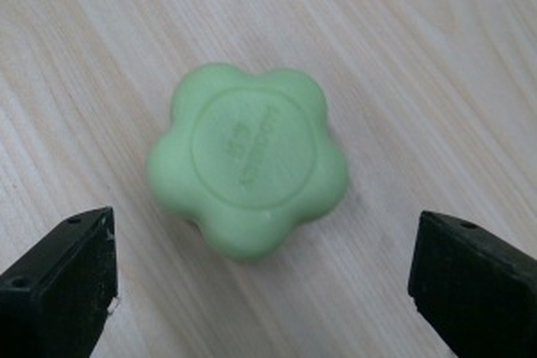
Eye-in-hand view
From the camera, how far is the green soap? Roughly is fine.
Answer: Around 5 inches.
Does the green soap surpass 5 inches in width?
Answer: No.
